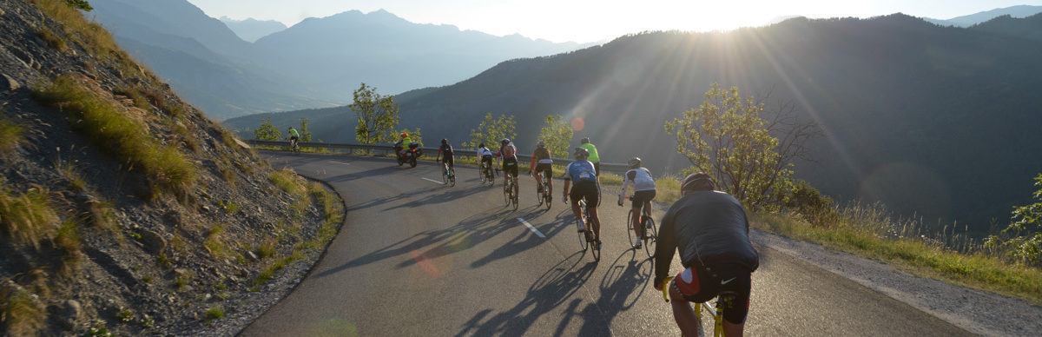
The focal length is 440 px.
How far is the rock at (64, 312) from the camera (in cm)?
408.6
